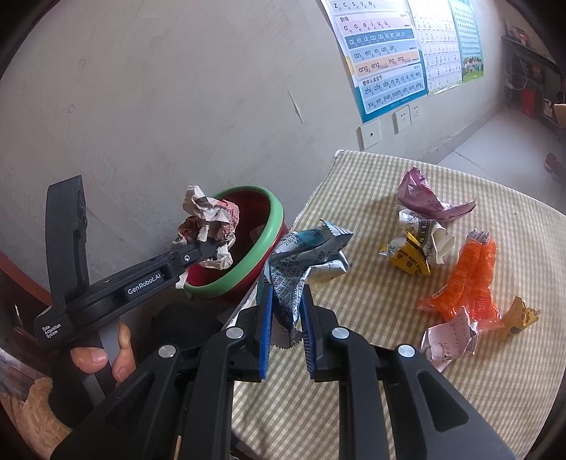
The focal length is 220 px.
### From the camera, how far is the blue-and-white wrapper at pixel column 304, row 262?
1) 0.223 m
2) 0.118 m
2)

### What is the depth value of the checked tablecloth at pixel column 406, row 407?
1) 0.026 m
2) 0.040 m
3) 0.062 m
2)

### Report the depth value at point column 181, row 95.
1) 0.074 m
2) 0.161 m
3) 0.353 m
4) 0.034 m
3)

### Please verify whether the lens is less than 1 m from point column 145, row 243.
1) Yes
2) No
1)

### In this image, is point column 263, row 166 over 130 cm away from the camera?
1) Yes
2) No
2)

